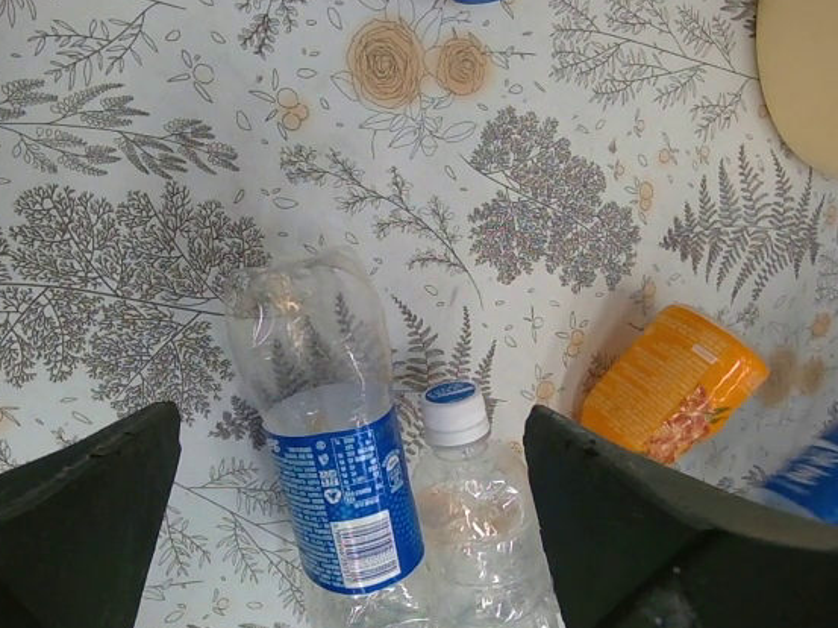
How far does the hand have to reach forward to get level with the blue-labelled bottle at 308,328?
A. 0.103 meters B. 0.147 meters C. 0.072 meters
A.
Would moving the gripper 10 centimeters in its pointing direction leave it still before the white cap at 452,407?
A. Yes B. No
B.
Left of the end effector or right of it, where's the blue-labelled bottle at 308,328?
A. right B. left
B.
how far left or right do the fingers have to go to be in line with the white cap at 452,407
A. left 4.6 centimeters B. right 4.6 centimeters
B.
